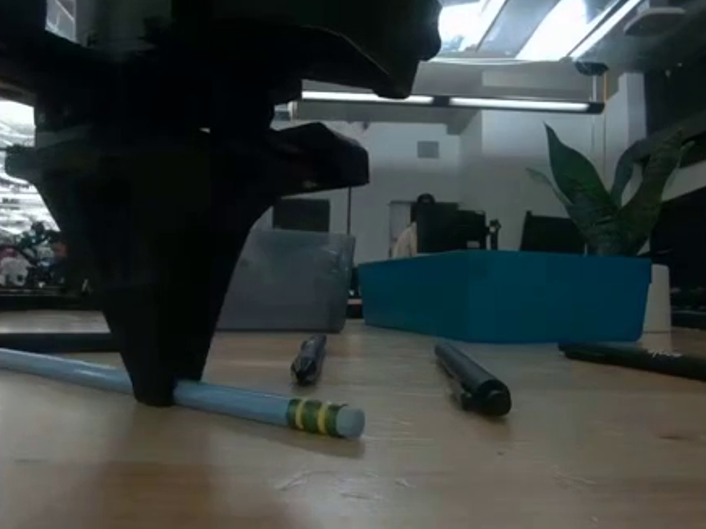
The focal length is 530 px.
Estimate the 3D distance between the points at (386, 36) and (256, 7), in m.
0.032
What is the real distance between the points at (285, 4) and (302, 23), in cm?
0.7
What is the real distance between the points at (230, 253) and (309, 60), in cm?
6.4
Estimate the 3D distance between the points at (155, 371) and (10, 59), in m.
0.093
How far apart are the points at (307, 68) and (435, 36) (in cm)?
4.0
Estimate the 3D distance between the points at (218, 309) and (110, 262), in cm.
3.5
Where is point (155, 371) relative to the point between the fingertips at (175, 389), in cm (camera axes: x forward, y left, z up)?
-0.6, 0.4, 0.7
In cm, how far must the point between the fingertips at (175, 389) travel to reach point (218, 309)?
2.7
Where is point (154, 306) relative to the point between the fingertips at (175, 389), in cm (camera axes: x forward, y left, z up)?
-1.1, 0.2, 2.7
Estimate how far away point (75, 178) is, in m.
0.152
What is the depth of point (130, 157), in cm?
13.2
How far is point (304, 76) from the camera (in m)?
0.172
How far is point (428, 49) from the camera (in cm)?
15.6
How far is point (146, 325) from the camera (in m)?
0.153
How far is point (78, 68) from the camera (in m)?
0.134
